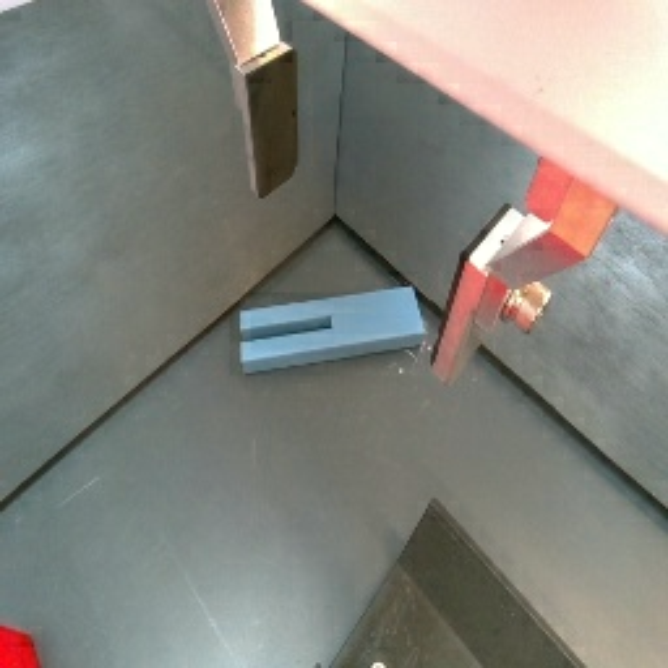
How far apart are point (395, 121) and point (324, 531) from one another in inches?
10.80

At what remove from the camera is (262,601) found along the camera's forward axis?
25.7 centimetres

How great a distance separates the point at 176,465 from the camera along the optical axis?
0.974ft

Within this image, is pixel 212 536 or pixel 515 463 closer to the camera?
pixel 212 536

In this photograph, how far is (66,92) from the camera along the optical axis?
28.5cm

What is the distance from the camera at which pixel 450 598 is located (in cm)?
24.4

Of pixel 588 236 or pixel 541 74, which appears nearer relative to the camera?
pixel 541 74

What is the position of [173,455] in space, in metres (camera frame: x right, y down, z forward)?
(-0.113, 0.066, 0.301)

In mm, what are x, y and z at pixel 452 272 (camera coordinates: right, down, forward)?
(108, -41, 348)

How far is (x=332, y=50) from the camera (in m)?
0.395

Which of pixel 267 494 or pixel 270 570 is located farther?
pixel 267 494

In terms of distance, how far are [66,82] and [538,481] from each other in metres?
0.398

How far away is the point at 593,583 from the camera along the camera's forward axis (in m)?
0.262

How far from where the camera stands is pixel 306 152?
387 millimetres

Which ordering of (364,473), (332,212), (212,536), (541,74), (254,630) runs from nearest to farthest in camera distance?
(541,74) → (254,630) → (212,536) → (364,473) → (332,212)

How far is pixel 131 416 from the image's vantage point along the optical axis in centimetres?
31.5

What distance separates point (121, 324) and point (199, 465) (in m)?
0.101

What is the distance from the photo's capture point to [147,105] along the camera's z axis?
0.312 metres

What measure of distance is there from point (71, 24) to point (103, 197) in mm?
90

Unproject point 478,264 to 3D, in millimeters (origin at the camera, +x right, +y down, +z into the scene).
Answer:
(41, -15, 110)

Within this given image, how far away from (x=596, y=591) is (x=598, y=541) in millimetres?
26

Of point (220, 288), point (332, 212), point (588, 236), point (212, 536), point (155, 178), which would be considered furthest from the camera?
point (332, 212)

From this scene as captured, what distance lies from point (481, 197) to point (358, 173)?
117 mm
